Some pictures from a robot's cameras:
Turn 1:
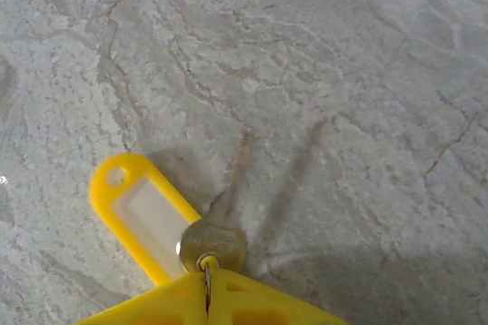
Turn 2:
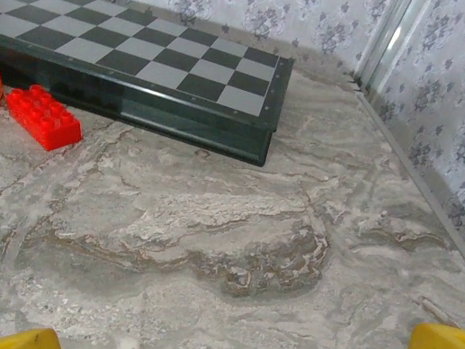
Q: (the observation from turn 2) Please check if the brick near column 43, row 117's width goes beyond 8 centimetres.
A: No.
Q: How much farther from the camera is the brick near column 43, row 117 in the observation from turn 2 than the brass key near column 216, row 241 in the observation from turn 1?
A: 18.1 centimetres.
